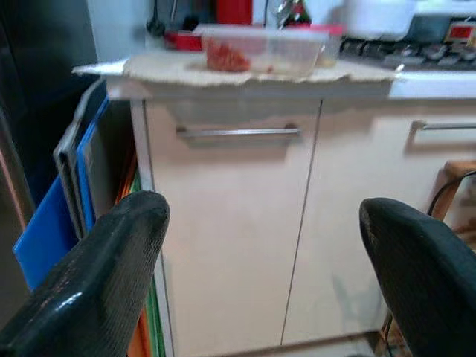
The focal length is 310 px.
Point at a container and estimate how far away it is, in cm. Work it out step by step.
Pixel: (235, 48)
Opposite edges: (203, 47), (319, 53)
Span in pixels = √((319 − 203)² + (53 − 47)²) = 116 px
Physical span ≈ 16.5 cm
Distance = focal length × physical span ÷ span in pixels = 310 × 16.5 ÷ 116 = 44.1 cm
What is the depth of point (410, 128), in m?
0.580
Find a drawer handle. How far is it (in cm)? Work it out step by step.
Pixel: (291, 130)
Opposite edges: (176, 132), (300, 130)
Span in pixels = √((300 − 176)² + (132 − 130)²) = 124 px
Physical span ≈ 20.7 cm
Distance = focal length × physical span ÷ span in pixels = 310 × 20.7 ÷ 124 = 51.8 cm
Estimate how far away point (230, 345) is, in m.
0.832
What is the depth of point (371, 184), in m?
0.632
